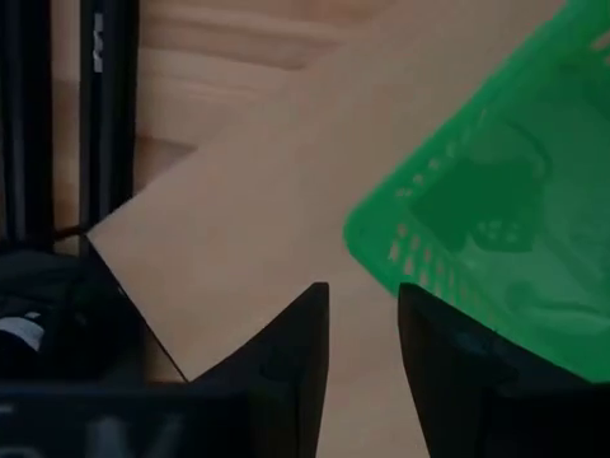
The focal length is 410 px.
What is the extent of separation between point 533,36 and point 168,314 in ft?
0.66

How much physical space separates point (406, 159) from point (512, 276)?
0.07 meters

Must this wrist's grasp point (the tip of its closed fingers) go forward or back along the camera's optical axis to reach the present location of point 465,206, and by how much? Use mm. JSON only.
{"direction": "forward", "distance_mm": 58}

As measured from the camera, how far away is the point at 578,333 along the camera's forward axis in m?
0.16

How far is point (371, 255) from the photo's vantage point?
0.18m

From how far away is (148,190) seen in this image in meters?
0.20

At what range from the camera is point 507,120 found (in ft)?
0.51

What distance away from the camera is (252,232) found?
0.19 metres

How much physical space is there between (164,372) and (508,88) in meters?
0.25

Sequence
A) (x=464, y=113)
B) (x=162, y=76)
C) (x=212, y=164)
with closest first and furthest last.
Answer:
(x=464, y=113) < (x=212, y=164) < (x=162, y=76)

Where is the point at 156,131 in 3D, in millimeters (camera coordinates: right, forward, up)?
(-81, 233, 54)

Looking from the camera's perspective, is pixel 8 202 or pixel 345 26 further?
pixel 8 202

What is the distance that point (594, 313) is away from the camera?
6.39 inches

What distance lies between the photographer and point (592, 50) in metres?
0.14

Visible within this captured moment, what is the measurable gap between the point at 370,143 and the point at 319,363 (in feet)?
0.38

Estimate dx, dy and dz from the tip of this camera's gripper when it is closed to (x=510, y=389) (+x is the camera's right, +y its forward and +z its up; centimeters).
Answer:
(1.1, -5.3, -0.2)

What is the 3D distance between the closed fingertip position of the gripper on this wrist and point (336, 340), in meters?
0.09

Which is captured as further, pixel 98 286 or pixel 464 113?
pixel 98 286

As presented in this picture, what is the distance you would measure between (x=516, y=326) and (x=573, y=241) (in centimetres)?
4.2

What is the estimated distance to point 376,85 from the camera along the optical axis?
0.17 metres

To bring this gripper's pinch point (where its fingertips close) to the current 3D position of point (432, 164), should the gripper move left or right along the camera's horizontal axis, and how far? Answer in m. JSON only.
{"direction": "right", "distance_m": 0.035}

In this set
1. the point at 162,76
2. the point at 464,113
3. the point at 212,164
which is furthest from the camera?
the point at 162,76

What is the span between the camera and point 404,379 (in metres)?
0.19

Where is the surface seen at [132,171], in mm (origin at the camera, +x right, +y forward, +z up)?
(-97, 239, 33)

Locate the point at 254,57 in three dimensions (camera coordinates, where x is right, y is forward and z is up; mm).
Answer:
(-25, 211, 87)

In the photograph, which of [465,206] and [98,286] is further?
[98,286]
